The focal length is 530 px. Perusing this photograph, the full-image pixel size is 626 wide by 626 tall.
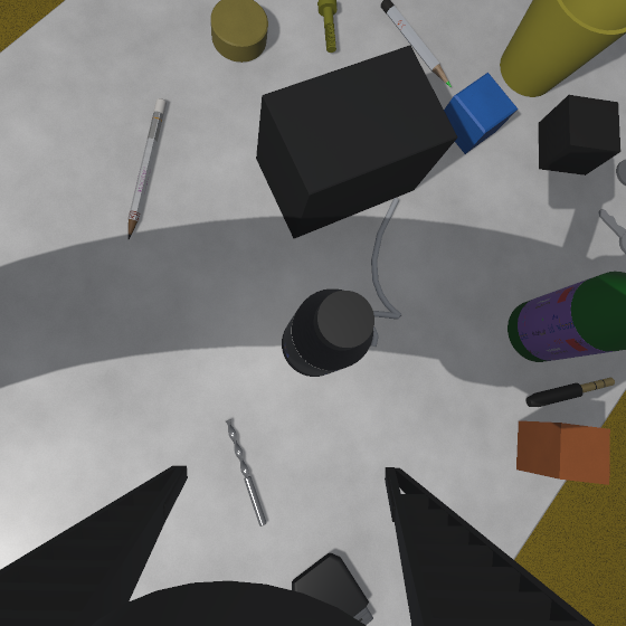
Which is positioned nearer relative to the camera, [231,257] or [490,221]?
[231,257]

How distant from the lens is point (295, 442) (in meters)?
0.367

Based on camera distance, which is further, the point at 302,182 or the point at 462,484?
the point at 462,484

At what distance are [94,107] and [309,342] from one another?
247 millimetres

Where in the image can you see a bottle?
(329,332)

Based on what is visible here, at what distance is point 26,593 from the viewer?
0.349ft

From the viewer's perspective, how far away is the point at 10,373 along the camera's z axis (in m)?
0.348

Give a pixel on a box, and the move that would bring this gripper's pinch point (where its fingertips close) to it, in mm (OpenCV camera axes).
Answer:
(350, 139), offset (31, -153, 158)

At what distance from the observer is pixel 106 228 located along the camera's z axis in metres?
0.373

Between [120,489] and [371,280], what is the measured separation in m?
0.224

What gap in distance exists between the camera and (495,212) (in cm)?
42.0

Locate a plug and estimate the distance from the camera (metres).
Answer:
(333, 587), 0.345 metres

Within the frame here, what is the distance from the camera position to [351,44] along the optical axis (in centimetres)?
42.8

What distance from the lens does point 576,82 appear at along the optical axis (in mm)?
453

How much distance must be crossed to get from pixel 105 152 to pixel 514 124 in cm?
32.2

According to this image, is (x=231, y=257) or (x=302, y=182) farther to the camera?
(x=231, y=257)

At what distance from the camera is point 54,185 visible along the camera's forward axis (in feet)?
1.224

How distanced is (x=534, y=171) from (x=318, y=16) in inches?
8.48

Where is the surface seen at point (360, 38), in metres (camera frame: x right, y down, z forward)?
(0.038, -0.222, 0.430)

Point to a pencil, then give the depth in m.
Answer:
(145,164), 0.378 m

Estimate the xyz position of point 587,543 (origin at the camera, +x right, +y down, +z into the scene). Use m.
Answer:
(0.609, 0.512, 1.181)

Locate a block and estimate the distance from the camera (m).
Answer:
[563, 451], 0.339 m
